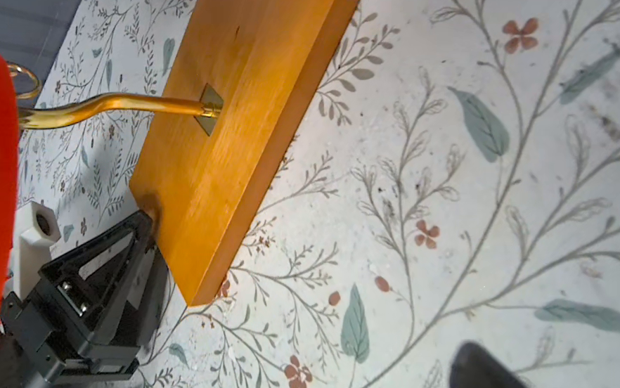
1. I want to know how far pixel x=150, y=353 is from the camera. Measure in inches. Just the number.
15.3
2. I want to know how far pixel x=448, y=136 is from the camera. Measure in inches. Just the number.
8.6
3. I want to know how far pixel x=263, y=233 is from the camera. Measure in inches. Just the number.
11.8
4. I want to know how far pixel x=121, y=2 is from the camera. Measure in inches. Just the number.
17.3
